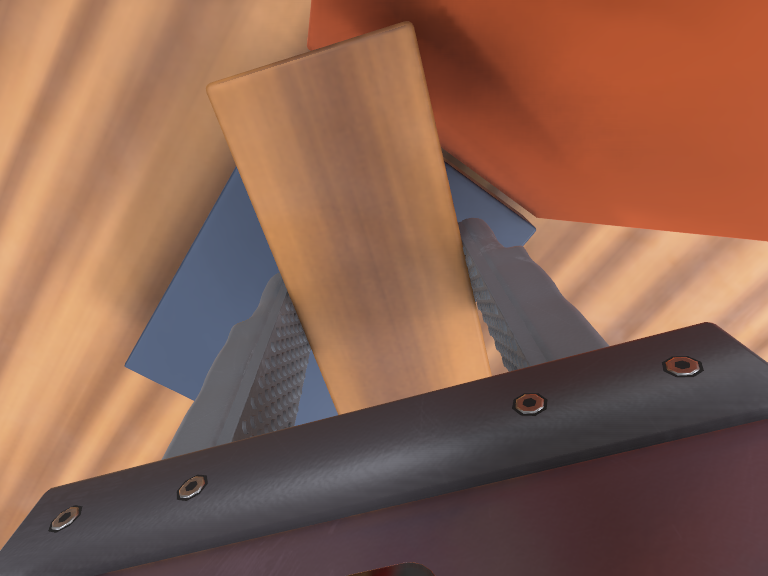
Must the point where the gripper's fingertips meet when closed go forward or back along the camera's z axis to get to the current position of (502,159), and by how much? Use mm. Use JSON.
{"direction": "forward", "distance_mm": 39}

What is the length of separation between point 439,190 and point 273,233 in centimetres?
5.3

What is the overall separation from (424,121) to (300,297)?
68 mm

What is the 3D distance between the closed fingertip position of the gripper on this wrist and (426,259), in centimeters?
3.2

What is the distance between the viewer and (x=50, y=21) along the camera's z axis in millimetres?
269

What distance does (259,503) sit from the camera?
65 millimetres

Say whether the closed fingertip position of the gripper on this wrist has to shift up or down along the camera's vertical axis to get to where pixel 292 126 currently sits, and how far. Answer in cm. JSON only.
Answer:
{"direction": "up", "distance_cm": 4.1}

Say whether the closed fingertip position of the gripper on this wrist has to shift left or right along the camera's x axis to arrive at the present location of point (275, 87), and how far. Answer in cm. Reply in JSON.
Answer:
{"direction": "left", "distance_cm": 2.9}

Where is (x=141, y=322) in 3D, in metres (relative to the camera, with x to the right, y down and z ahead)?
(-0.174, 0.025, 0.348)

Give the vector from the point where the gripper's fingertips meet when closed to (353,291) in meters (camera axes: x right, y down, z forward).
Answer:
(-0.009, 0.006, -0.024)

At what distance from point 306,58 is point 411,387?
11.4 cm

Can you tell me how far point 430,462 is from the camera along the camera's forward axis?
6.3 cm

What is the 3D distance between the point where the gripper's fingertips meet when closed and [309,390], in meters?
0.162

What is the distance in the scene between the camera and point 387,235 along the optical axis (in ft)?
0.504

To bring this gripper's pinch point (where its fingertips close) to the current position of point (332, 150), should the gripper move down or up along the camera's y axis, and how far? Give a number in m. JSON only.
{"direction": "up", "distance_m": 0.035}

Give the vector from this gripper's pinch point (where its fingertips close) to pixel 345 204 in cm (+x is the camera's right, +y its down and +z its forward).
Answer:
(-1.1, -2.0, -3.7)

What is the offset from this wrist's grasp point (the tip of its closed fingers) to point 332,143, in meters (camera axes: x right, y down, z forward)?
(-0.014, -0.037, -0.045)

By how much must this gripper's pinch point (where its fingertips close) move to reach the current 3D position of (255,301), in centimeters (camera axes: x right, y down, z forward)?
(-7.7, 1.3, 10.8)

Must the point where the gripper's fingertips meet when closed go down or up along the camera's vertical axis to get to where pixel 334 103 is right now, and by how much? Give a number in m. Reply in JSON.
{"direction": "up", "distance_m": 0.047}

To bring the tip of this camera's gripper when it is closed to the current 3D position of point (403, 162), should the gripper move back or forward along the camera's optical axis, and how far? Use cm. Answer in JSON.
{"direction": "back", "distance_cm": 4.2}
